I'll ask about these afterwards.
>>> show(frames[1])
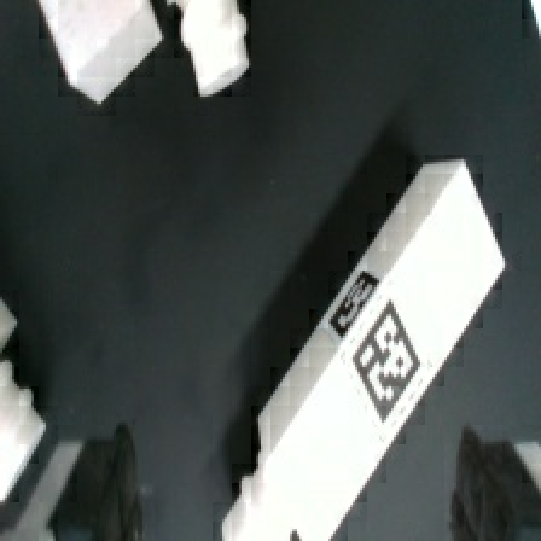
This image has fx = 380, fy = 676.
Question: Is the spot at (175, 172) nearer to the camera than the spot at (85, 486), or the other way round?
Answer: the spot at (85, 486)

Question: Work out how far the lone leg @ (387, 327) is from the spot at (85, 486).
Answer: 109mm

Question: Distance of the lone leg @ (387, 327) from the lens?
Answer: 146mm

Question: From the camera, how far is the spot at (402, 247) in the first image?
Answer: 148mm

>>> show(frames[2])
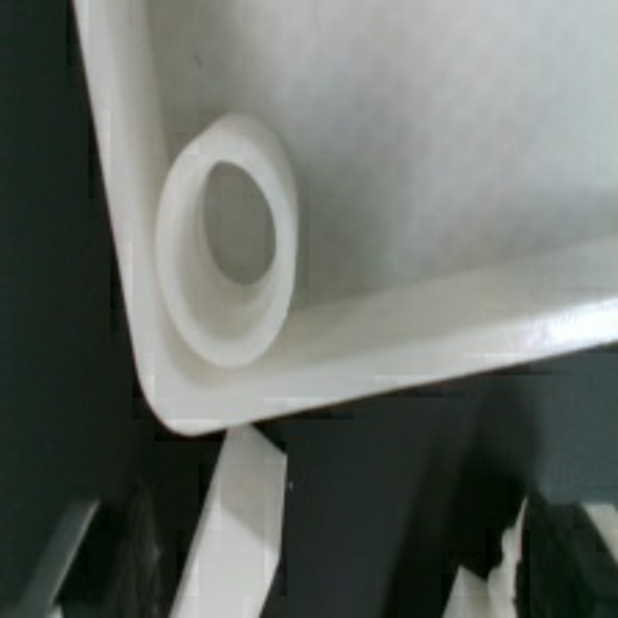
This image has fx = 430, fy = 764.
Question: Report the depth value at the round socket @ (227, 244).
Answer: 131mm

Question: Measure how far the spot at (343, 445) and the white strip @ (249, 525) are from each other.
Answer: 38mm

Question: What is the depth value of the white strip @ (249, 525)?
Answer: 124mm

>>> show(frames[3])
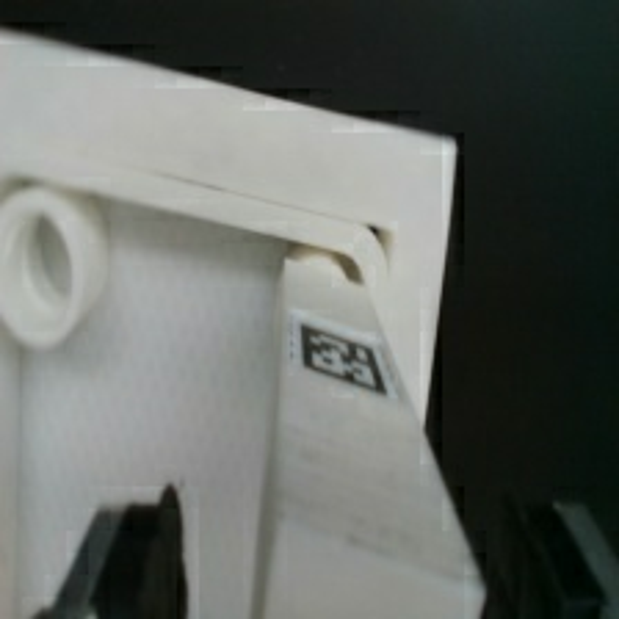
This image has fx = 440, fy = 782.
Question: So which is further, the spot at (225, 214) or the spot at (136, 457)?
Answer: the spot at (136, 457)

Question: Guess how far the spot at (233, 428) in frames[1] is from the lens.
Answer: 172mm

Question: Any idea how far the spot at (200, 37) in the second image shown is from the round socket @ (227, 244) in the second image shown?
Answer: 33mm

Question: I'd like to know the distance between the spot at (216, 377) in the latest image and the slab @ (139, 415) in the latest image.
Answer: 35mm

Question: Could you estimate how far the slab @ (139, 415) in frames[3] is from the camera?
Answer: 192mm

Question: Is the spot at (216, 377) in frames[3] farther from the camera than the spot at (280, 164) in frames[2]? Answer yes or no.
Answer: yes

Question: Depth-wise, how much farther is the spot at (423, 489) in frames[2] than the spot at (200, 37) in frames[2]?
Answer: 28mm

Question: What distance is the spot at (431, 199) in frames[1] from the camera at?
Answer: 150mm

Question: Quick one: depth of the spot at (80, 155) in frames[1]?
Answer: 158mm

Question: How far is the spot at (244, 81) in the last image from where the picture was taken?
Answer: 179mm

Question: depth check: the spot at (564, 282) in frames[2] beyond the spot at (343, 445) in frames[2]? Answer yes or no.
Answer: no

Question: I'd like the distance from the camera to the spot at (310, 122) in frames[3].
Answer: 156mm

